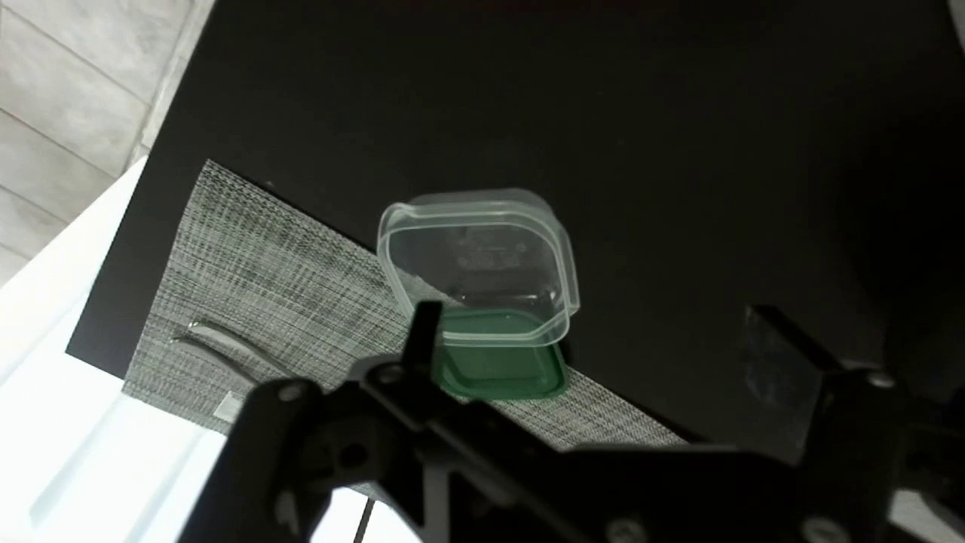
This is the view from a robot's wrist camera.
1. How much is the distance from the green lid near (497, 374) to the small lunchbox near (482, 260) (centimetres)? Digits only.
10.5
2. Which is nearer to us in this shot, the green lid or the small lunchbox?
small lunchbox
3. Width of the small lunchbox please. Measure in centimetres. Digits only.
10.6
